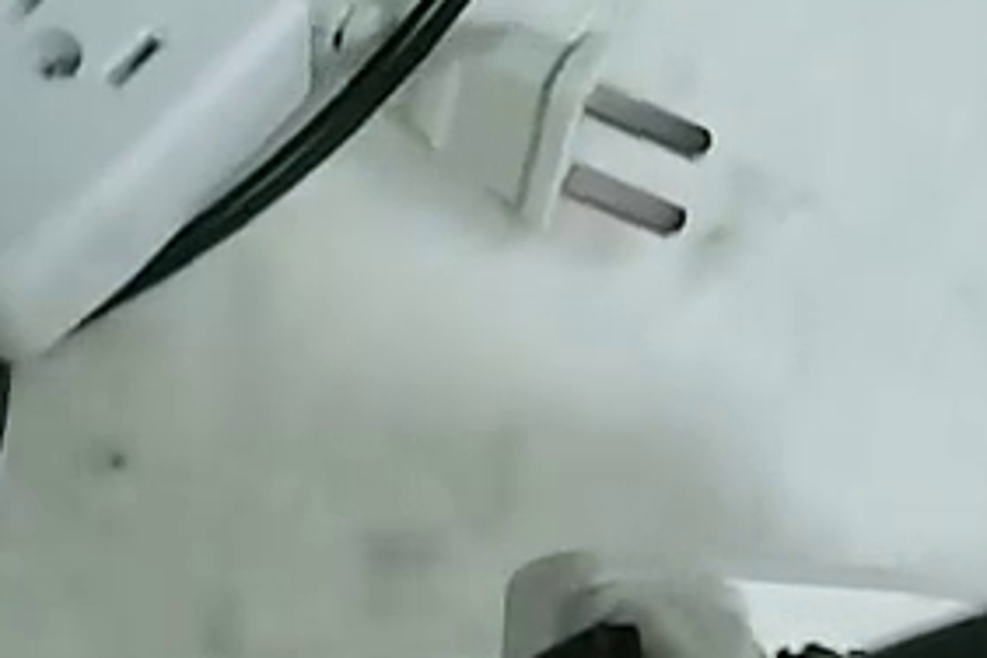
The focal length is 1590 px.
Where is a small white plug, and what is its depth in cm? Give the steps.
Pixel: (509, 103)
Edge pixels: (456, 43), (680, 229)
Size in pixels = √((680 - 456)² + (229 - 43)²) = 291 px
Real size ≈ 3.7 cm
Distance = focal length × real size / size in pixels = 1590 × 3.7 / 291 = 20.2 cm
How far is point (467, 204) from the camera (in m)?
0.204
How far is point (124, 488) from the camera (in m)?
0.184
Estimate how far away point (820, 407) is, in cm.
21.0
